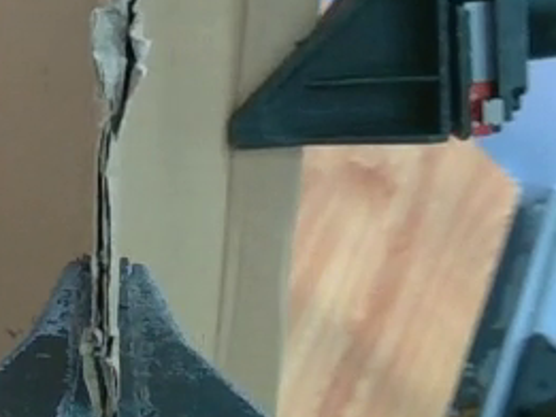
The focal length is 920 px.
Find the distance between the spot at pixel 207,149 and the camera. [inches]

Estimated at 13.6 in.

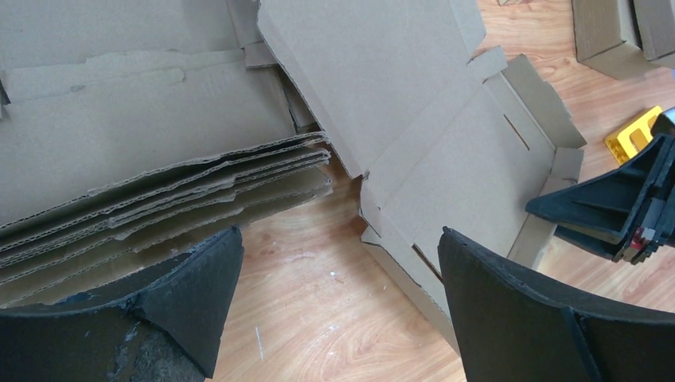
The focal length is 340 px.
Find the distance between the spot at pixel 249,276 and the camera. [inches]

Estimated at 9.5 in.

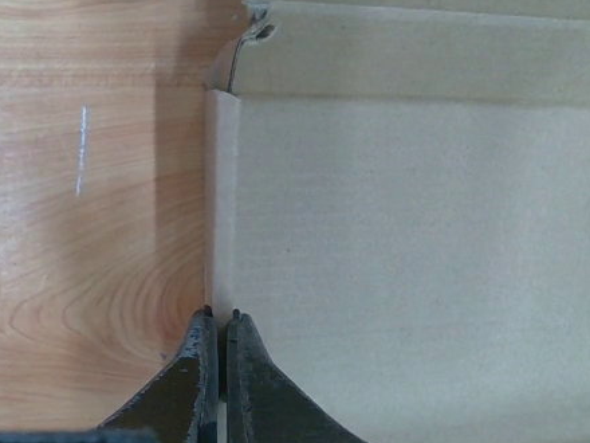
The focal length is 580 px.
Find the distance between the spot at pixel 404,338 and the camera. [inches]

Estimated at 7.5 in.

